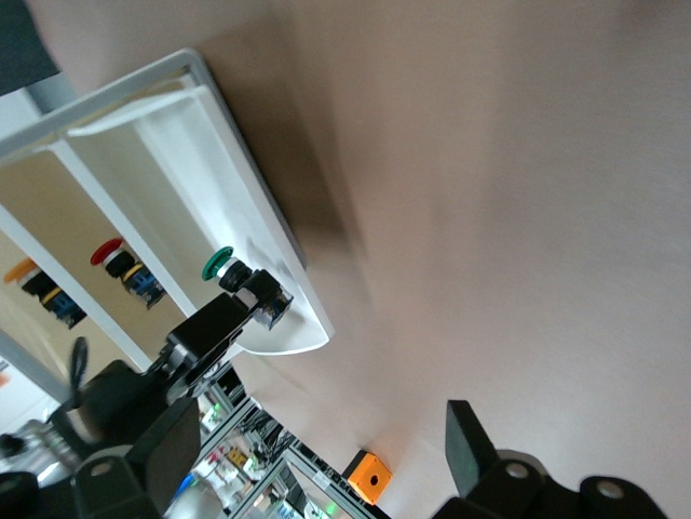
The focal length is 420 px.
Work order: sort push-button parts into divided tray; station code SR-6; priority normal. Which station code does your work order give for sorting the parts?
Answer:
The work order gives station code SR-6.
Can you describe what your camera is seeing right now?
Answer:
A black gripper is at a green-topped cylindrical part by a white divided tray that also holds red-topped and orange-topped parts, with a plain pale surface beside it and metal framing and clutter in the background.
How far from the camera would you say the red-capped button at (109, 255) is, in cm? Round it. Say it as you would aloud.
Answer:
Forty-three centimetres
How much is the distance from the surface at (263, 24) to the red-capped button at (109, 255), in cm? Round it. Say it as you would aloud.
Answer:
Twenty-seven centimetres
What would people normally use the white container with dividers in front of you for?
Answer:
Sorting and holding small parts
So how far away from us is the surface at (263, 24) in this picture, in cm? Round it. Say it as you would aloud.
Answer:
Thirty-three centimetres
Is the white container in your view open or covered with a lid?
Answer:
It is open, with no lid on it.
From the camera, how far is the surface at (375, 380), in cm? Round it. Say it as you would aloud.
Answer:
Sixty-five centimetres
